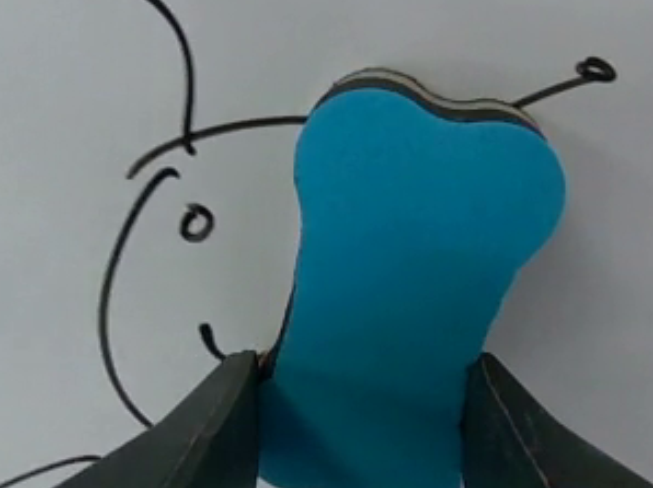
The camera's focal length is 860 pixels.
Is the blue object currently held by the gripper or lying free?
Held by the gripper

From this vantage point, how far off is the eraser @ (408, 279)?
~13.2 cm.

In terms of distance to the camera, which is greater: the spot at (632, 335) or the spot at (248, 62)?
The spot at (632, 335).

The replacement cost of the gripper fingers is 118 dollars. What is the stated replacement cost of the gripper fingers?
The stated replacement cost is 118 dollars.

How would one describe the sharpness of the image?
Somewhat soft and low in resolution

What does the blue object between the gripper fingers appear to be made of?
It appears to be made of layered foam or felt-like material.

